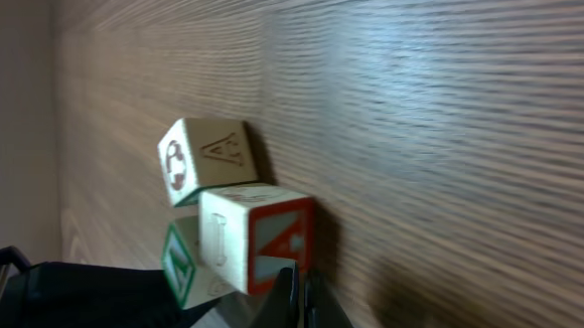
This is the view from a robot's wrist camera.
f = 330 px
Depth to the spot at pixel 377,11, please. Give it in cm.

Around 9.6 centimeters.

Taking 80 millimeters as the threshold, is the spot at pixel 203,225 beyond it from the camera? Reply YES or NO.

YES.

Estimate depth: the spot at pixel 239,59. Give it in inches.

Around 5.9 inches.

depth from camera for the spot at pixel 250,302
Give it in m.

Around 0.156 meters.

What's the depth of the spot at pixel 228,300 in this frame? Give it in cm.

Around 17.2 centimeters.

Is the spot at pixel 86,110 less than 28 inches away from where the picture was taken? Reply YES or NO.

YES.

